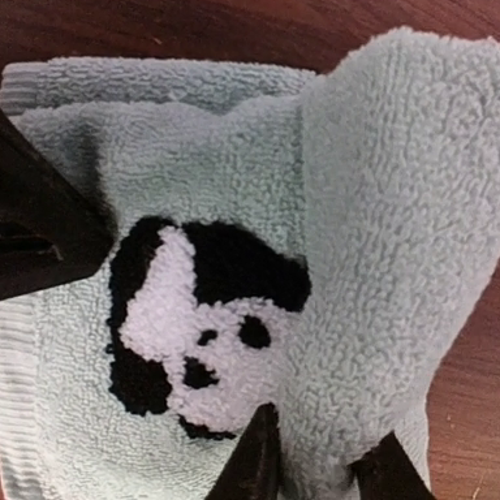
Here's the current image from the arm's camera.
From the fingertips, how would one move along the gripper's axes to arrive at the towel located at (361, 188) (millimetres)? Just the number. Use signs: + is right and up and forward.
Answer:
+7, +57, +5
